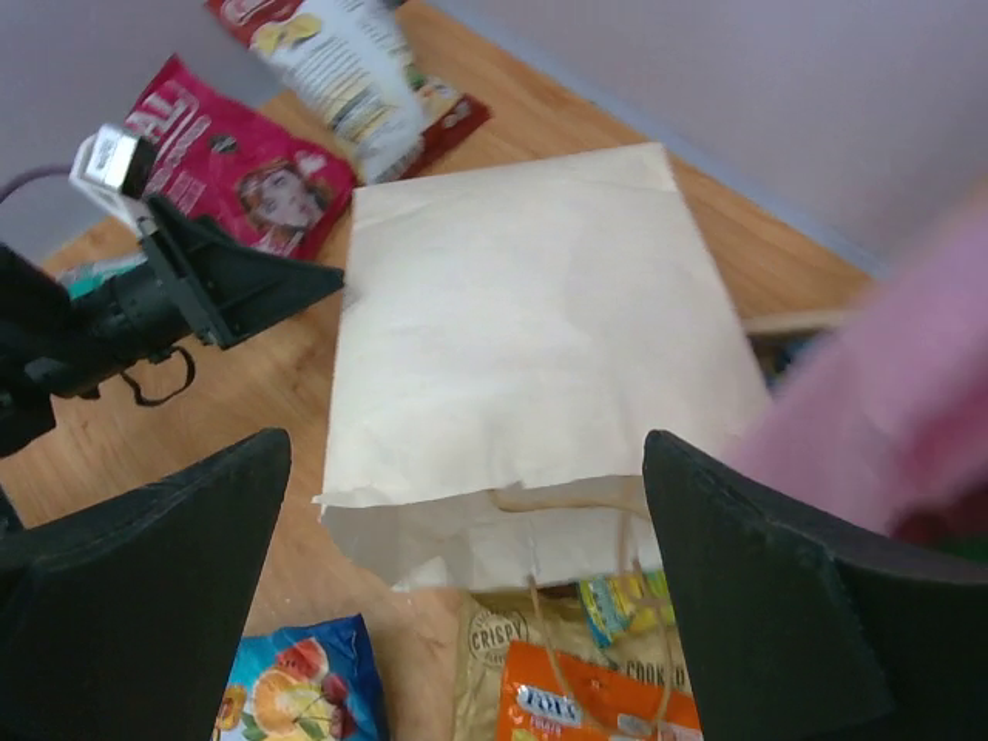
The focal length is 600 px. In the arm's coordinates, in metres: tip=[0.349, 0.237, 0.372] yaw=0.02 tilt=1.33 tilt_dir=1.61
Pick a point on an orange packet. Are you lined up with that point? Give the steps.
Orange packet: pixel (536, 709)
Spot straight below the gripper: (515, 589)
Gap right in the picture ≈ 0.013 m
Gap up in the picture ≈ -0.074 m
Picture right, in the arm's axes = (cos(yaw), sin(yaw)) = (cos(0.02), sin(0.02)) = (1.000, 0.020)
Picture up, in the arm's axes = (-sin(yaw), cos(yaw)) = (-0.020, 1.000)
Move = gap right * picture right + gap up * picture up = 0.013 * (1.000, 0.020) + (-0.074) * (-0.020, 1.000) = (0.014, -0.074) m
New position = tip + move = (0.349, 0.237) + (0.014, -0.074) = (0.363, 0.163) m
Length of the move = sqrt(0.014^2 + (-0.074)^2) = 0.075 m
Lined up (within 0.02 m)? 0.075 >= 0.02, so no
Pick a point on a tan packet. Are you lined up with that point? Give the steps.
Tan packet: pixel (496, 618)
Spot straight below the gripper: (515, 589)
Gap right in the picture ≈ -0.015 m
Gap up in the picture ≈ -0.018 m
Picture right, in the arm's axes = (cos(yaw), sin(yaw)) = (cos(0.02), sin(0.02)) = (1.000, 0.020)
Picture up, in the arm's axes = (-sin(yaw), cos(yaw)) = (-0.020, 1.000)
Move = gap right * picture right + gap up * picture up = -0.015 * (1.000, 0.020) + (-0.018) * (-0.020, 1.000) = (-0.015, -0.018) m
New position = tip + move = (0.349, 0.237) + (-0.015, -0.018) = (0.334, 0.219) m
Length of the move = sqrt((-0.015)^2 + (-0.018)^2) = 0.023 m
Lined up (within 0.02 m)? 0.023 >= 0.02, so no
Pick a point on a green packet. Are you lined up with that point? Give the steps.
Green packet: pixel (609, 598)
Spot straight below the gripper: (515, 589)
Gap right in the picture ≈ 0.065 m
Gap up in the picture ≈ -0.007 m
Picture right, in the arm's axes = (cos(yaw), sin(yaw)) = (cos(0.02), sin(0.02)) = (1.000, 0.020)
Picture up, in the arm's axes = (-sin(yaw), cos(yaw)) = (-0.020, 1.000)
Move = gap right * picture right + gap up * picture up = 0.065 * (1.000, 0.020) + (-0.007) * (-0.020, 1.000) = (0.065, -0.006) m
New position = tip + move = (0.349, 0.237) + (0.065, -0.006) = (0.414, 0.231) m
Length of the move = sqrt(0.065^2 + (-0.006)^2) = 0.065 m
Lined up (within 0.02 m)? 0.065 >= 0.02, so no
